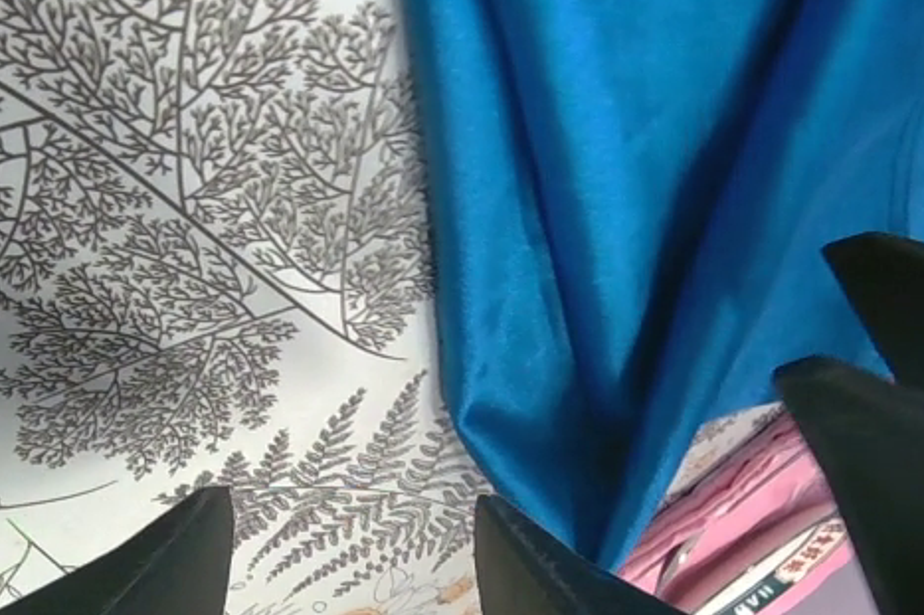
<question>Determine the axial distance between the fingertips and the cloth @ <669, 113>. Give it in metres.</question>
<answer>0.072</answer>
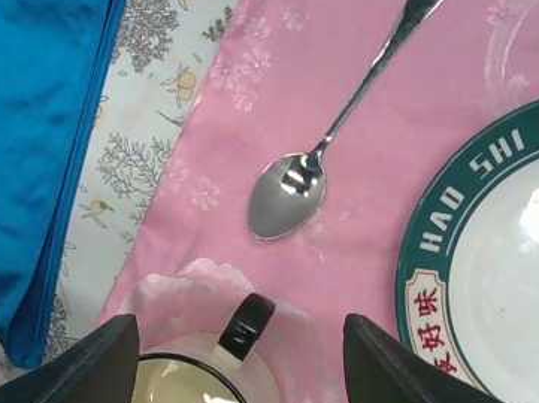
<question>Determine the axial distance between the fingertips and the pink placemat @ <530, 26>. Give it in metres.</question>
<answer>0.198</answer>
